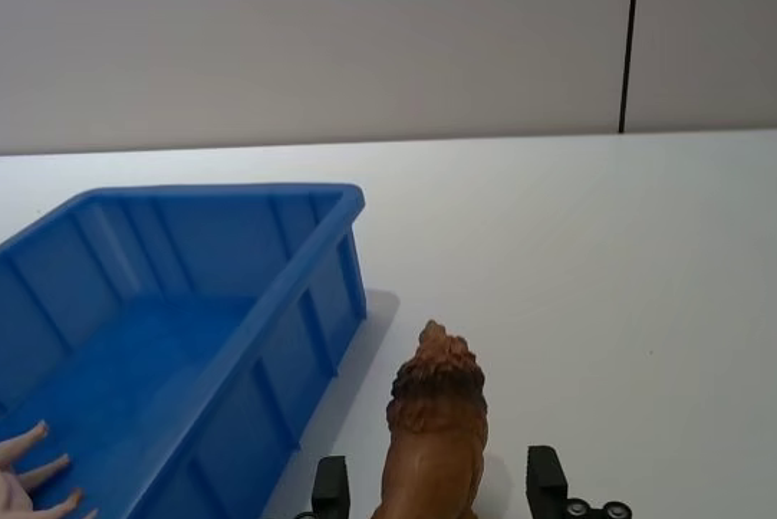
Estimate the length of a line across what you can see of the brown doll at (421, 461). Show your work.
Real size ≈ 3.2 cm
Edge pixels: (387, 454), (483, 474)
Size in the image = √((483 − 387)² + (474 − 454)²) = 98 px
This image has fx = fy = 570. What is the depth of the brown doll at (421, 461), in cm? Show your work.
Distance = focal length × real size / size in the image = 570 × 3.2 / 98 = 18.6 cm
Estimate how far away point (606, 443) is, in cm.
23.4
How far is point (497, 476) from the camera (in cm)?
22.9
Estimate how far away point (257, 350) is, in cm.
20.1
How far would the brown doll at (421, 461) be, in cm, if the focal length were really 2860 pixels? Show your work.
Distance = focal length × real size / size in the image = 2860 × 3.2 / 98 = 93.4 cm
